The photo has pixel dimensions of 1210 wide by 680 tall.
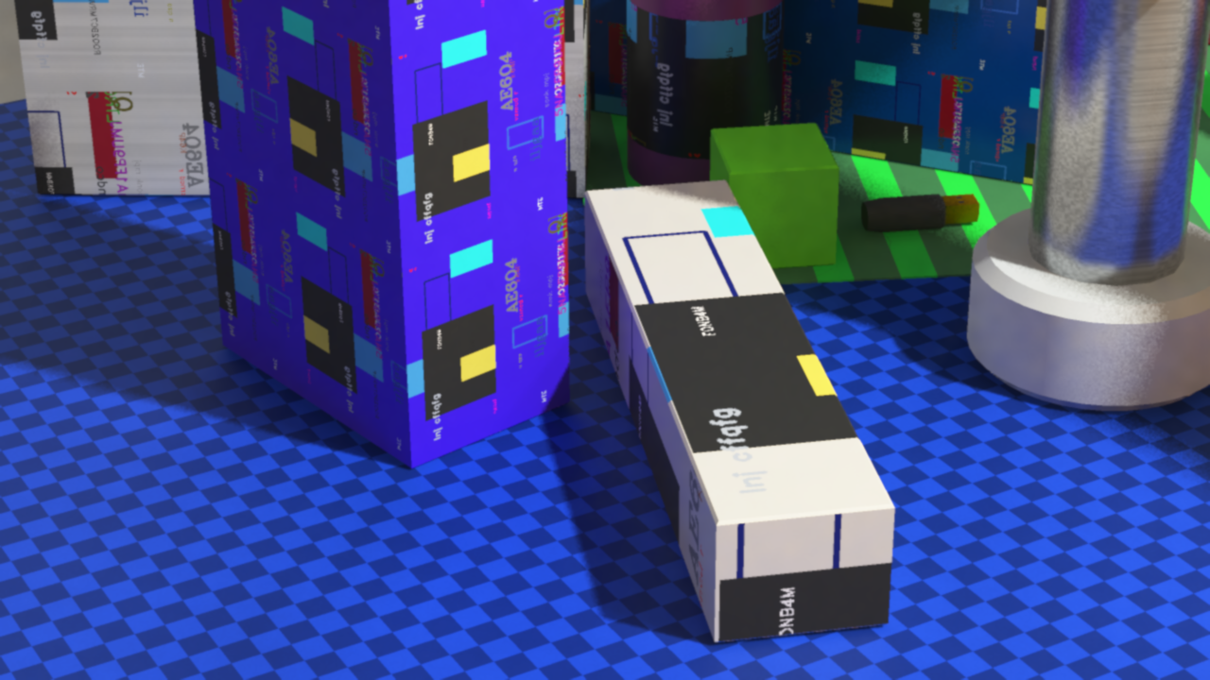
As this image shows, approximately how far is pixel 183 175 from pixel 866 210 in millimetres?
234

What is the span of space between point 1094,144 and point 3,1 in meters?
0.692

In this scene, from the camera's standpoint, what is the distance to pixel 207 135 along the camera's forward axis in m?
0.761

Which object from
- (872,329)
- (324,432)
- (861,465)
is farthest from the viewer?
(872,329)

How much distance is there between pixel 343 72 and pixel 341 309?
75 millimetres

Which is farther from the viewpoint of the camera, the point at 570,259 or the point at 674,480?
the point at 570,259

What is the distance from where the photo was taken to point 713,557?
645 millimetres

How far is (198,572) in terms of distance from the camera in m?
0.686

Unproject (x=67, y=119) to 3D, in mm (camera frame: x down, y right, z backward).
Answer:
(-75, -183, -879)

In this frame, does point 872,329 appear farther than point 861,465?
Yes

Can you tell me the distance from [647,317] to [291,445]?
0.358ft

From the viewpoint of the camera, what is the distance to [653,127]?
2.893 ft

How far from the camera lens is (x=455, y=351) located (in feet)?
2.379

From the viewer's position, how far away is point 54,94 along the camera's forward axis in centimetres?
87.5

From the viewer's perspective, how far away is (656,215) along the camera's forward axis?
791 mm

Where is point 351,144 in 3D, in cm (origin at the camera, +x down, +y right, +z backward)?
(-5.3, -6.9, -70.1)

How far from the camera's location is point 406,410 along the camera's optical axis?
0.723m

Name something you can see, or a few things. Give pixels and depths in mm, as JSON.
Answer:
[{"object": "block", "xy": [782, 189], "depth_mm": 826}]
